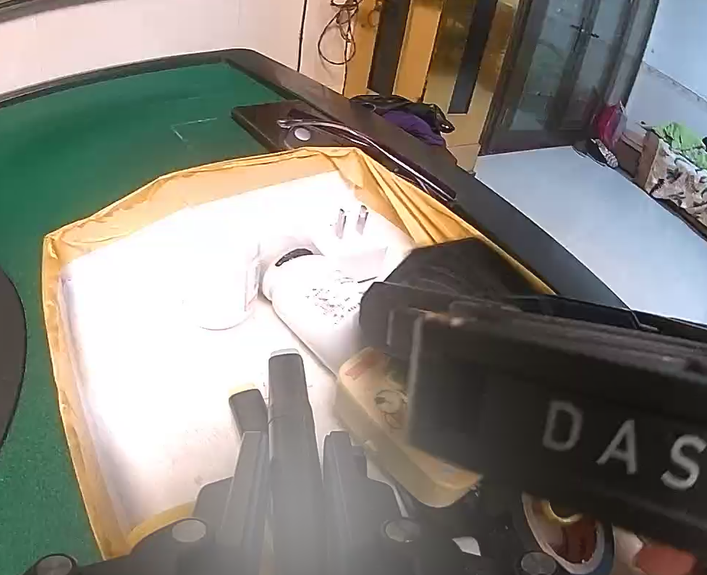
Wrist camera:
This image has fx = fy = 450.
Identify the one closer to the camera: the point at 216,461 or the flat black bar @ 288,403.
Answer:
flat black bar @ 288,403
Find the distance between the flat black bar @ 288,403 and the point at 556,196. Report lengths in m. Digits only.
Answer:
2.651
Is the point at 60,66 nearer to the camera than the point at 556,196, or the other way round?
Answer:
point at 60,66
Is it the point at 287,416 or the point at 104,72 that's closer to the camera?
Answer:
point at 287,416
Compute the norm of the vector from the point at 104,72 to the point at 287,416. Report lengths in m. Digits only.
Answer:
0.568
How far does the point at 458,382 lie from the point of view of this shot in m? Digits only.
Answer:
0.062
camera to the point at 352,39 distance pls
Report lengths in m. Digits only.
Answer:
1.419
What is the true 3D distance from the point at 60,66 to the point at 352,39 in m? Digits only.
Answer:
0.969
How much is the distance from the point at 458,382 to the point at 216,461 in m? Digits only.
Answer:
0.119
